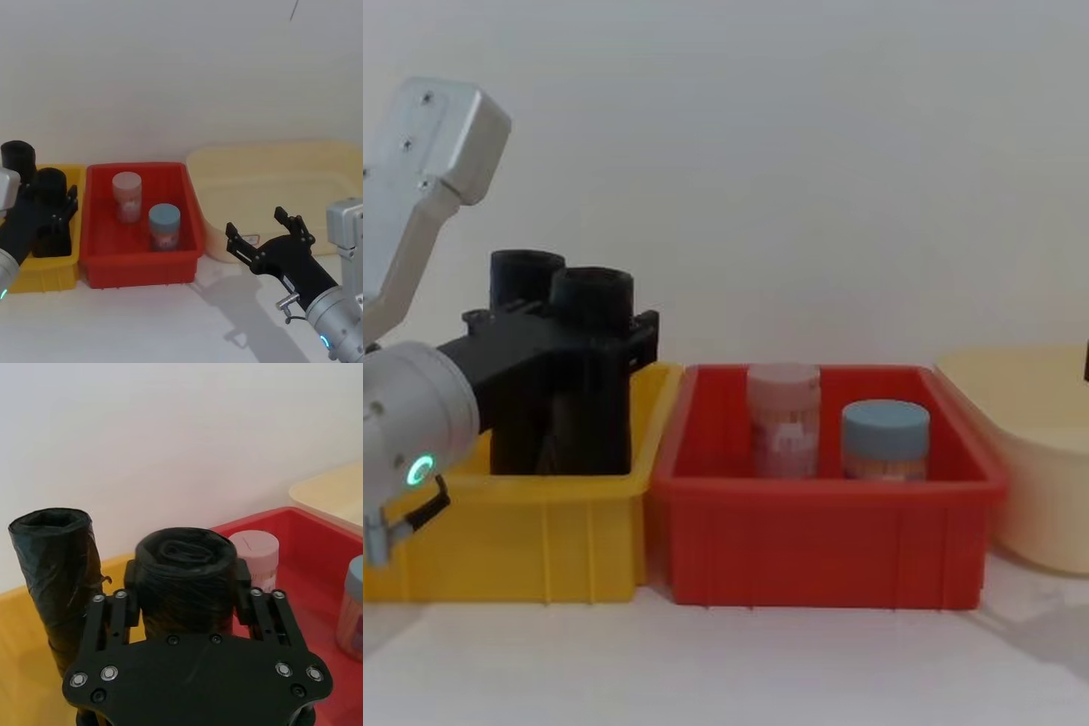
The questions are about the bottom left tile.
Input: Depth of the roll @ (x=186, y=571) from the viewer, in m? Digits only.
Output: 0.146
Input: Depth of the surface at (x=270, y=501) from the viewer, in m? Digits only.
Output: 0.509
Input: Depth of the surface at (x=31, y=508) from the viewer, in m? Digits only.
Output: 0.329
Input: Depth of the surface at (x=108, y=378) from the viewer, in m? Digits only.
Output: 0.320
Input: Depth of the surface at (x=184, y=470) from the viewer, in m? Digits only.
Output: 0.408
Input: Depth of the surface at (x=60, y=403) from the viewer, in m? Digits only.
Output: 0.306
